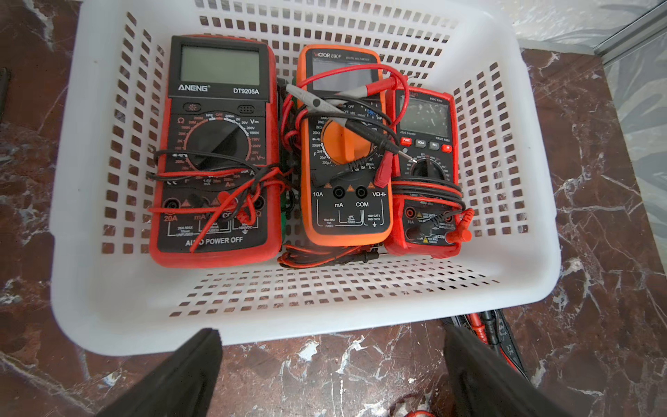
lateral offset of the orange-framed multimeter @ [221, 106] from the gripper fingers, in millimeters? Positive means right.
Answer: -89
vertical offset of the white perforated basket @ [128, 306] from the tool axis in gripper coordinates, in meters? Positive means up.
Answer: -0.026
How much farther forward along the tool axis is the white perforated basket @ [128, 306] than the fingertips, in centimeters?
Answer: 3.9
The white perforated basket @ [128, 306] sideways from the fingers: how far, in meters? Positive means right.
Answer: -0.123
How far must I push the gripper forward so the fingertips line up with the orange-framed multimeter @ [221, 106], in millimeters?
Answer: 139
